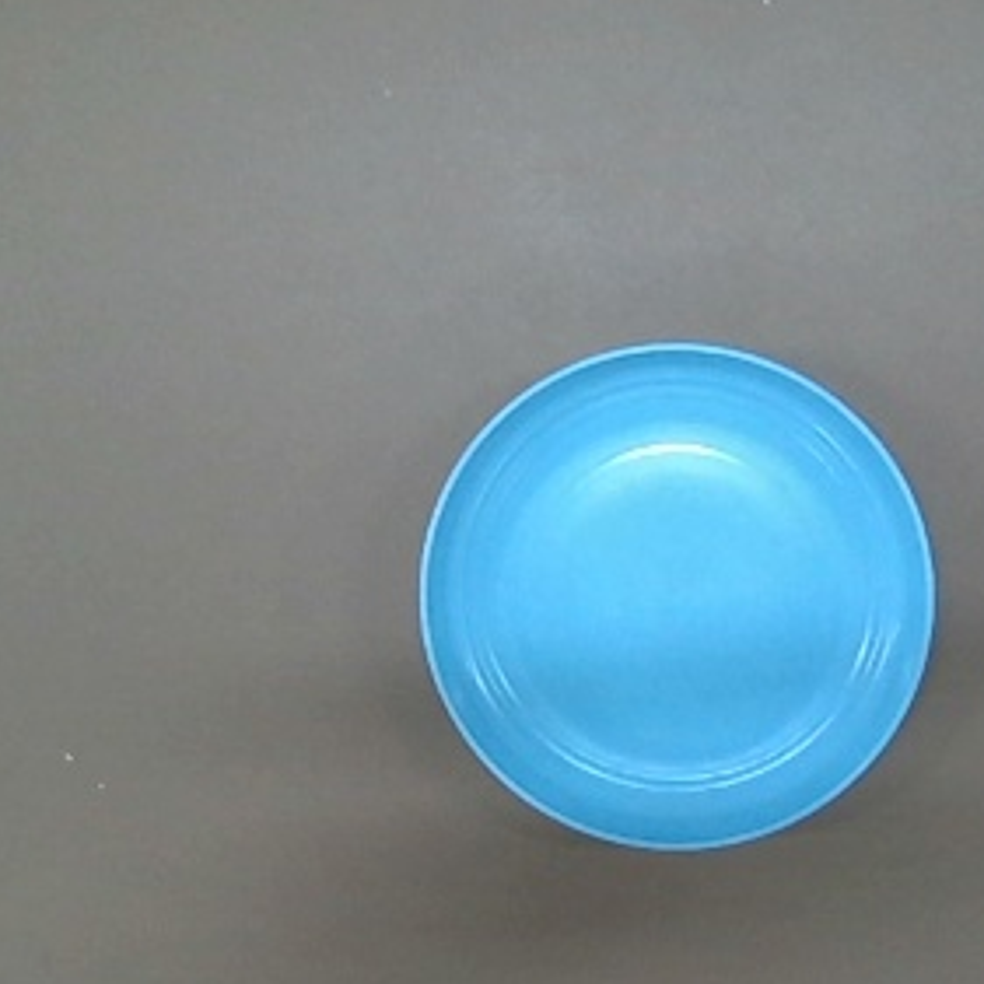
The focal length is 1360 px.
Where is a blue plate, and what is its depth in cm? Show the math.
Position in the image: (677, 611)
Endpoints: (449, 482), (906, 711)
Size in pixels = √((906 - 449)² + (711 - 482)²) = 511 px
Physical size ≈ 19.8 cm
Depth = focal length × physical size / size in pixels = 1360 × 19.8 / 511 = 52.7 cm
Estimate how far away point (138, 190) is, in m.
0.538
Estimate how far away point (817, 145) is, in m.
0.523
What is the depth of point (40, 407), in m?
0.551
